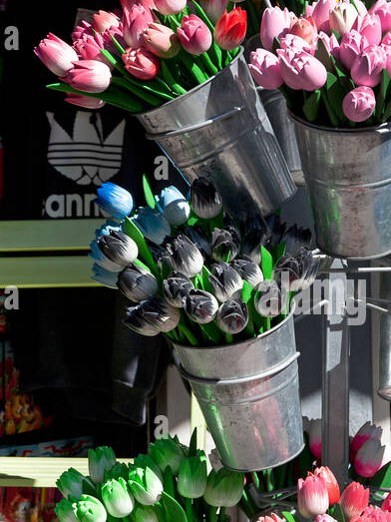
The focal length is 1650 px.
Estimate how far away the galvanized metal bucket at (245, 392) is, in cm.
323.0
